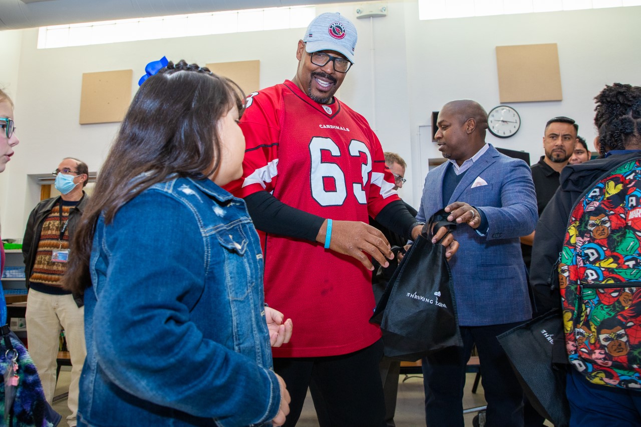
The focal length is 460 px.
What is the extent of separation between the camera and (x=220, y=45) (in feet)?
22.9

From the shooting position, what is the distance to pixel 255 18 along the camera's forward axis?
701 centimetres

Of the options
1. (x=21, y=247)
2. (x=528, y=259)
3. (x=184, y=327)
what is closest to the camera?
(x=184, y=327)

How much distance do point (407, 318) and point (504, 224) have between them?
65 cm

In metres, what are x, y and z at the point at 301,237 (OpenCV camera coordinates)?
(-0.06, 0.08, 1.51)

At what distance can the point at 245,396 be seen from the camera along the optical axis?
2.56ft

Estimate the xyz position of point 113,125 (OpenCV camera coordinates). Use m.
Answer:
(-3.23, -1.37, 7.11)

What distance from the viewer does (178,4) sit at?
17.8 feet

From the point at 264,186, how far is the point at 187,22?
21.5 ft

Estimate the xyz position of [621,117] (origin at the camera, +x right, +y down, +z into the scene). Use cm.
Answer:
(104, -33, 157)

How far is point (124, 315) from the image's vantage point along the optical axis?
2.23 feet

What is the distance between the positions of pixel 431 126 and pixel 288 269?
5.31m

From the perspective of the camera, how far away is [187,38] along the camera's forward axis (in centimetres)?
705

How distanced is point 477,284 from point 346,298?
84 centimetres

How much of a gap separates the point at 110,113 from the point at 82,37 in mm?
1516

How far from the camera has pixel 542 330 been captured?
164 centimetres

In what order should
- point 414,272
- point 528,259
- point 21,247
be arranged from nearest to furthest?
1. point 414,272
2. point 528,259
3. point 21,247

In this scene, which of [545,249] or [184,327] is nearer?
[184,327]

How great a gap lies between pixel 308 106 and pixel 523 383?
1.27 m

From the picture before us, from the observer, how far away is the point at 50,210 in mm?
3902

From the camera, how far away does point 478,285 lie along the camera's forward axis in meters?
2.14

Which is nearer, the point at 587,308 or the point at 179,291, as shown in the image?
the point at 179,291
